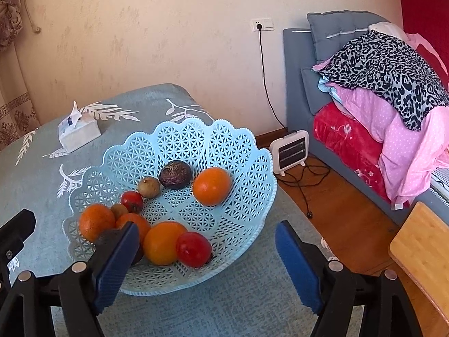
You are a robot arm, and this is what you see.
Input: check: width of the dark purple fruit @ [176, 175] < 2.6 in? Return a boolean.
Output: true
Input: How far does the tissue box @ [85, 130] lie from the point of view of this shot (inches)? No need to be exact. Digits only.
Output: 16
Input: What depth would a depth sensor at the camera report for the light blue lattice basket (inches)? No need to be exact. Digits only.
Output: 8
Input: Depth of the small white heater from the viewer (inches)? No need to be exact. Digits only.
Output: 50
